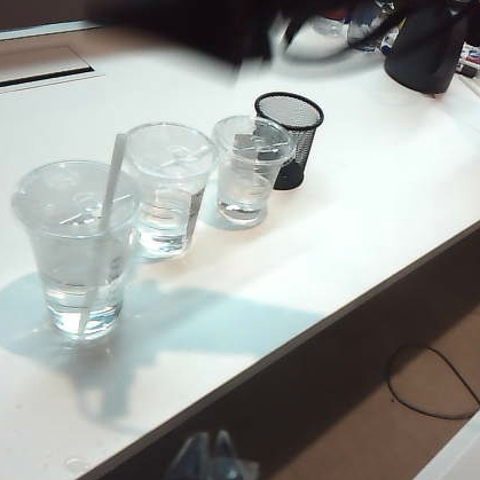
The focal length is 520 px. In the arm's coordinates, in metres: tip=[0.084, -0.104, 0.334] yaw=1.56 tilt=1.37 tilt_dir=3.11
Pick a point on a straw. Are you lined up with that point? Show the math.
Straw: pixel (112, 176)
Spot straight below the gripper: below the image
Offset right in the image ~ -0.096 m
Offset up in the image ~ 0.318 m
Image right, in the arm's axes = (cos(yaw), sin(yaw)) = (cos(1.56), sin(1.56)) = (0.011, 1.000)
Image up, in the arm's axes = (-sin(yaw), cos(yaw)) = (-1.000, 0.011)
Move = offset right * image right + offset up * image up = -0.096 * (0.011, 1.000) + 0.318 * (-1.000, 0.011) = (-0.319, -0.093) m
Goal = tip + move = (0.084, -0.104) + (-0.319, -0.093) = (-0.235, -0.197) m
Distance to move = sqrt((-0.319)**2 + (-0.093)**2) = 0.332 m
Lined up (within 0.02 m)? 0.332 >= 0.02, so no
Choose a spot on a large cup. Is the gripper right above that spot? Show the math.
Large cup: pixel (75, 259)
Spot straight below the gripper: below the image
Offset right in the image ~ -0.115 m
Offset up in the image ~ 0.261 m
Image right, in the arm's axes = (cos(yaw), sin(yaw)) = (cos(1.56), sin(1.56)) = (0.011, 1.000)
Image up, in the arm's axes = (-sin(yaw), cos(yaw)) = (-1.000, 0.011)
Move = offset right * image right + offset up * image up = -0.115 * (0.011, 1.000) + 0.261 * (-1.000, 0.011) = (-0.262, -0.112) m
Goal = tip + move = (0.084, -0.104) + (-0.262, -0.112) = (-0.178, -0.216) m
Distance to move = sqrt((-0.262)**2 + (-0.112)**2) = 0.285 m
Lined up (within 0.02 m)? 0.285 >= 0.02, so no
